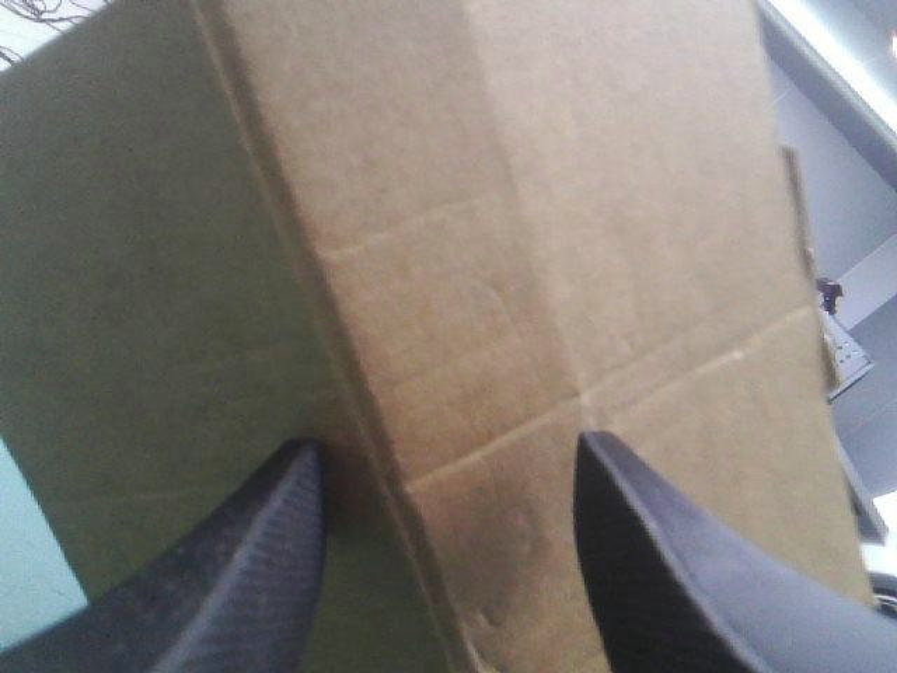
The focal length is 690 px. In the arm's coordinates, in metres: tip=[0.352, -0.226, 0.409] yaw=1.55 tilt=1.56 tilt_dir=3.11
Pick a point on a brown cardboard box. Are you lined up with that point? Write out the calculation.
Brown cardboard box: at (561, 211)
Spot straight below the gripper: (452, 483)
Offset right in the picture ≈ -0.011 m (as if seen from straight overhead; perspective puts the point's pixel right of the landing spot)
Offset up in the picture ≈ 0.039 m
Picture right, in the arm's axes = (cos(yaw), sin(yaw)) = (cos(1.55), sin(1.55)) = (0.021, 1.000)
Picture up, in the arm's axes = (-sin(yaw), cos(yaw)) = (-1.000, 0.021)
Move = offset right * picture right + offset up * picture up = -0.011 * (0.021, 1.000) + 0.039 * (-1.000, 0.021) = (-0.039, -0.010) m
New position = tip + move = (0.352, -0.226) + (-0.039, -0.010) = (0.313, -0.236) m
Length of the move = sqrt((-0.039)^2 + (-0.010)^2) = 0.040 m
Lined up (within 0.02 m)? 0.040 >= 0.02, so no
